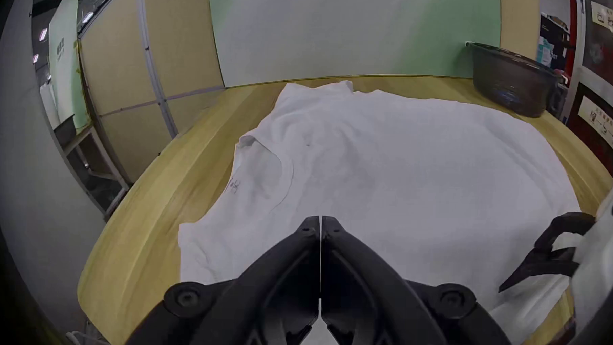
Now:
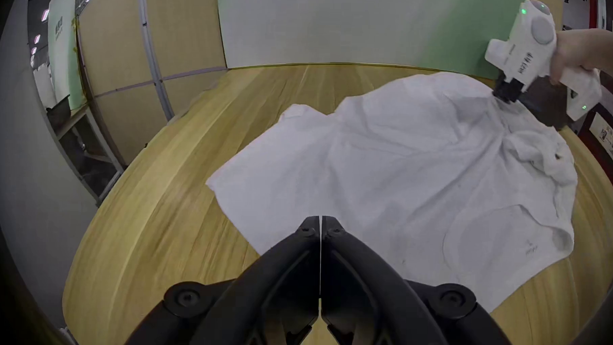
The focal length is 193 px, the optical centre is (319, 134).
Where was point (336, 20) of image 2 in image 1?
[318, 38]
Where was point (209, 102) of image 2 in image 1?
[211, 117]
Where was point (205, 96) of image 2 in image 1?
[207, 113]
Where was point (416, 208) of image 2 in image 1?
[372, 187]
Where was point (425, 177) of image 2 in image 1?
[383, 165]
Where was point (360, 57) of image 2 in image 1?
[342, 69]
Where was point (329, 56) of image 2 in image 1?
[313, 71]
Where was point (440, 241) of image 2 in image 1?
[391, 212]
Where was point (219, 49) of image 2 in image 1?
[217, 71]
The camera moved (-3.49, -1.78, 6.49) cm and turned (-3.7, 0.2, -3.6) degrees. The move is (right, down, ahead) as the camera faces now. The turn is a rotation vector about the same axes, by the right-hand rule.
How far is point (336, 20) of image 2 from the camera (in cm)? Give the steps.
In image 1: (318, 38)
Lens distortion: too large to triangulate
Depth ~ 49.4 cm
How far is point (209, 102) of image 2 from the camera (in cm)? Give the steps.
In image 1: (211, 117)
Lens distortion: too large to triangulate
Depth ~ 39.5 cm
